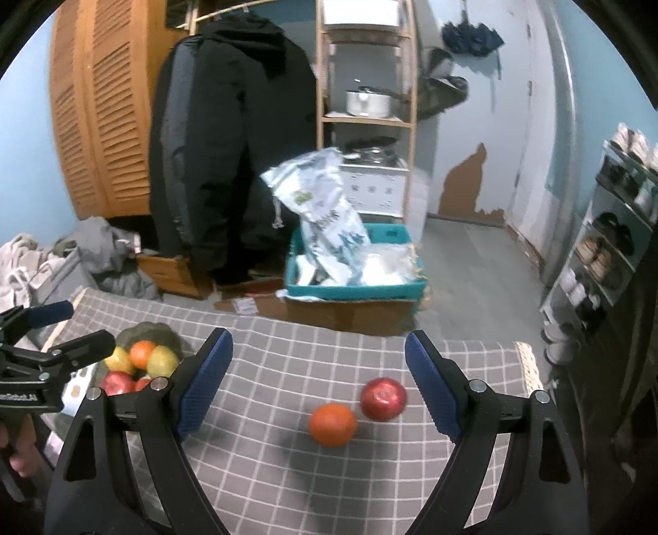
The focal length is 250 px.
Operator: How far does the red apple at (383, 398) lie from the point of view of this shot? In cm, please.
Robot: 31.4cm
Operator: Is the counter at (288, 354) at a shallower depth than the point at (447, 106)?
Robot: yes
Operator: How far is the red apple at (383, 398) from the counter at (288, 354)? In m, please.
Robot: 0.186m
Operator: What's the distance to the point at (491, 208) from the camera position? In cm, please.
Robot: 147.6cm
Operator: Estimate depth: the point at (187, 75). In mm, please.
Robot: 476mm
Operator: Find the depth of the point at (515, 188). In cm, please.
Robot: 133.1cm
